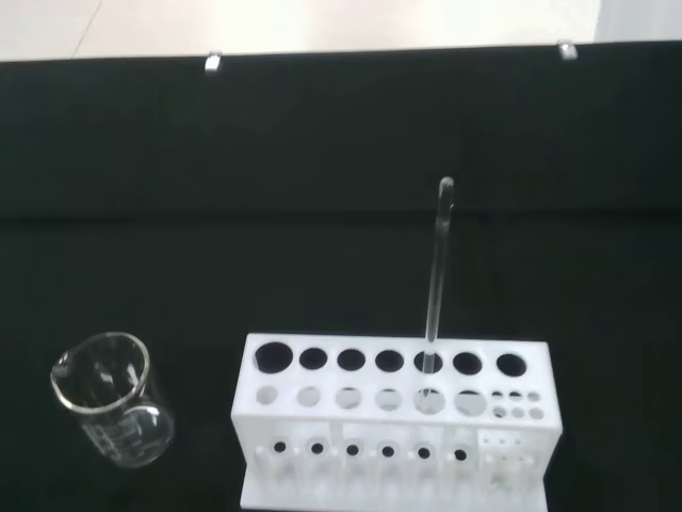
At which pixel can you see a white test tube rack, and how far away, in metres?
(394,421), 0.450 metres

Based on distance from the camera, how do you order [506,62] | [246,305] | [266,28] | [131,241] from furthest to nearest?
[266,28] > [506,62] > [131,241] > [246,305]

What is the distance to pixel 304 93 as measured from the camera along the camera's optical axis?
88.2 cm

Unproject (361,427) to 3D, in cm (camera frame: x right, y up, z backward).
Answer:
(1.4, -13.7, -52.5)

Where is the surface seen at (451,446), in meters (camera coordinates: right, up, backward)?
(0.080, -0.142, -0.491)

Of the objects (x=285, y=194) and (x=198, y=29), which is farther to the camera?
(x=198, y=29)

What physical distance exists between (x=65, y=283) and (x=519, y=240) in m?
0.47

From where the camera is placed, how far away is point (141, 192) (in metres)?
0.76

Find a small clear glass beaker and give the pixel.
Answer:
(112, 399)

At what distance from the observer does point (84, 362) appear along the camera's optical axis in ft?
1.63

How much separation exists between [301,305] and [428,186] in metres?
0.22

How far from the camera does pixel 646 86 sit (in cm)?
86.2

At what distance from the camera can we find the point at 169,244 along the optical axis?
69.6cm

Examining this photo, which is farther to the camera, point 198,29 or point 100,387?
point 198,29

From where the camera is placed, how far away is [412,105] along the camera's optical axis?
0.85m

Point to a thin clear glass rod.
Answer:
[437, 272]

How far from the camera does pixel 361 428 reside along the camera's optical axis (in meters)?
0.53

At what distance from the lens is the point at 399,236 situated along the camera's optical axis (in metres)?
0.69

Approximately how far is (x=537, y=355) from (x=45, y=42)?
2252 mm

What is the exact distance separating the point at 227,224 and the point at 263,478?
302 millimetres
